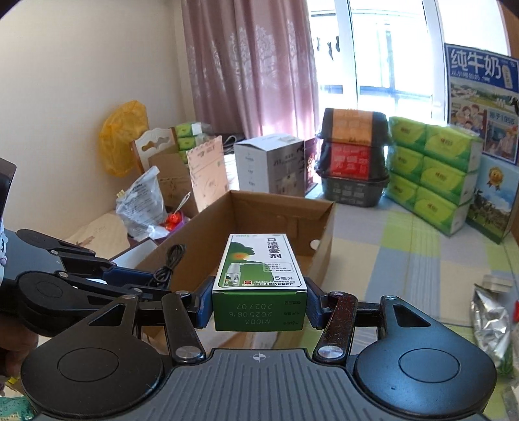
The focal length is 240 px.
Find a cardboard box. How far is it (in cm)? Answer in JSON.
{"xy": [271, 164], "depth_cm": 54.8}
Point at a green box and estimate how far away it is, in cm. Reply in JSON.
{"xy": [260, 287], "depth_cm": 12.0}
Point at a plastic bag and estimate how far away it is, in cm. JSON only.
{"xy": [126, 124], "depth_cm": 123.8}
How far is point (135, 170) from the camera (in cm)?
137.7
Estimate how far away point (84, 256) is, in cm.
17.1
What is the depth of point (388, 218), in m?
0.570
